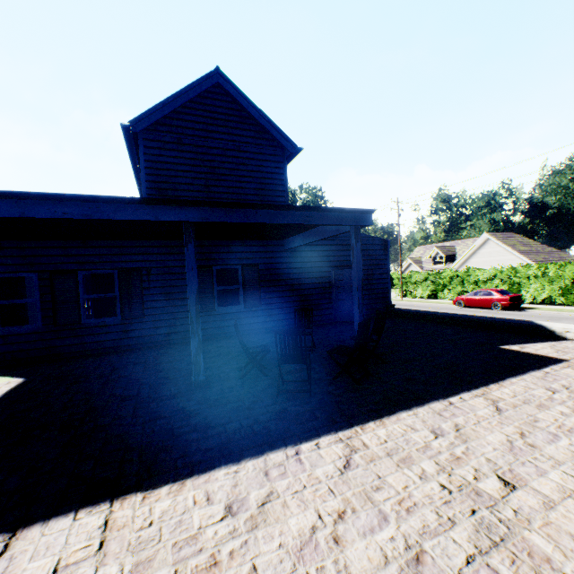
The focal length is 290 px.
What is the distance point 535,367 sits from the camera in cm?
550

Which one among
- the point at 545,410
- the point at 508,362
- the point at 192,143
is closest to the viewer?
the point at 545,410

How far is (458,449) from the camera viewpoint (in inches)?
124

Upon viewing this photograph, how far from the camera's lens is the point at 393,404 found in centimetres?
429

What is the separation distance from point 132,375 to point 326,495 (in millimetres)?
5446

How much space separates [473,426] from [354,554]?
7.94 ft

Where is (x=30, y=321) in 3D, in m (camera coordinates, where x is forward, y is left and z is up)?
(12.03, 10.77, -1.45)

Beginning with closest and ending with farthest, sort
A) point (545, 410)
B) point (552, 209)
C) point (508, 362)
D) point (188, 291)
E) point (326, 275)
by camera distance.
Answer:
point (545, 410) < point (188, 291) < point (508, 362) < point (326, 275) < point (552, 209)

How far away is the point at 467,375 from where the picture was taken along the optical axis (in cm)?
530

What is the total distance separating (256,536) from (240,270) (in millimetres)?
8952

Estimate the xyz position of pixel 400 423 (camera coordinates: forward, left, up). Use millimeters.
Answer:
(3746, -1481, -1785)

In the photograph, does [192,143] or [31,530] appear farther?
[192,143]

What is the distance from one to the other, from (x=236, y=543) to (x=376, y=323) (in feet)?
17.0

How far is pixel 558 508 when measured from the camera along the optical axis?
2.32m

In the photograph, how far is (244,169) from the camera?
1073 centimetres

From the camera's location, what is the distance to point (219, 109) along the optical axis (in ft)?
34.0

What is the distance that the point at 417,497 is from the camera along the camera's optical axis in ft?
8.25

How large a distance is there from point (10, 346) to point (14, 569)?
841 centimetres

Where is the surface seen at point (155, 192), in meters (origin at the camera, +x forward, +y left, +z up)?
(9.55, 4.37, 3.15)

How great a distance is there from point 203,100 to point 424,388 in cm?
1119

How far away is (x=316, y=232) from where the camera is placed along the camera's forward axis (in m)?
8.96

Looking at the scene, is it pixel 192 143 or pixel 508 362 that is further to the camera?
pixel 192 143

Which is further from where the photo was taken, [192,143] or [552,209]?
[552,209]
